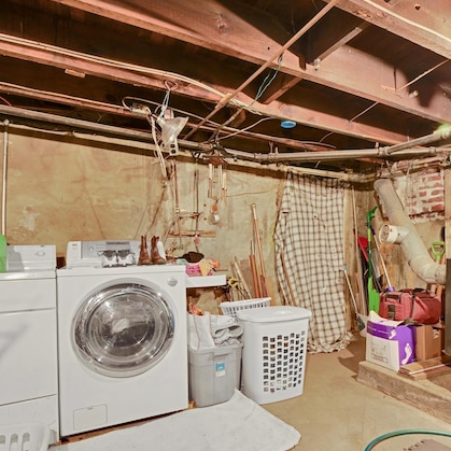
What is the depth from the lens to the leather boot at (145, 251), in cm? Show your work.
Edges: (144, 235), (144, 264)
Actual span parallel to the image plane ~ 20.7 cm
Span in the image = 264 - 235 = 29 px
Focal length ~ 310 px
Depth = focal length * actual span / span in the image = 310 * 20.7 / 29 = 221.3 cm
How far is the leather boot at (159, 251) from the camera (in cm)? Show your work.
Edges: (156, 235), (159, 264)
Actual span parallel to the image plane ~ 20.5 cm
Span in the image = sqrt((159 - 156)**2 + (264 - 235)**2) = 29 px
Depth = focal length * actual span / span in the image = 310 * 20.5 / 29 = 219.1 cm
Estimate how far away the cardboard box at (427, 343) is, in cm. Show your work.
Edges: (428, 325), (428, 360)
Actual span parallel to the image plane ~ 27.4 cm
Span in the image = 360 - 325 = 35 px
Depth = focal length * actual span / span in the image = 310 * 27.4 / 35 = 242.7 cm
